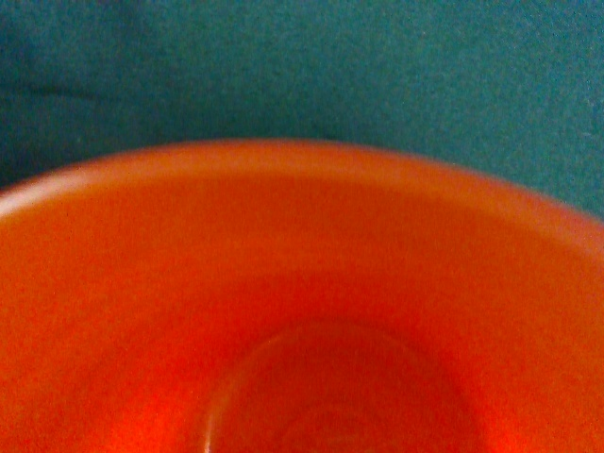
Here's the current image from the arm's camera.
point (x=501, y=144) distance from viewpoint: 187 millimeters
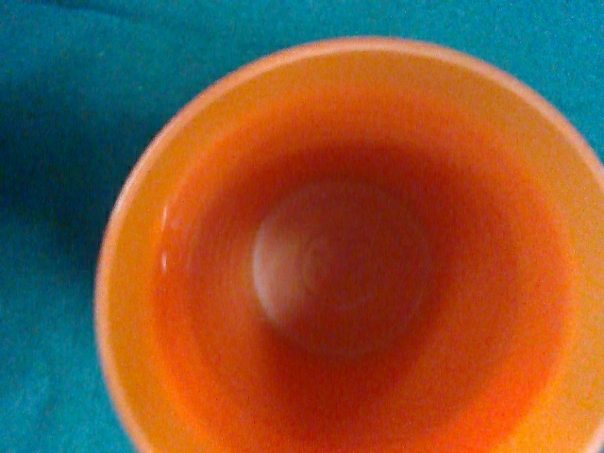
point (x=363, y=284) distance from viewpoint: 167 millimeters
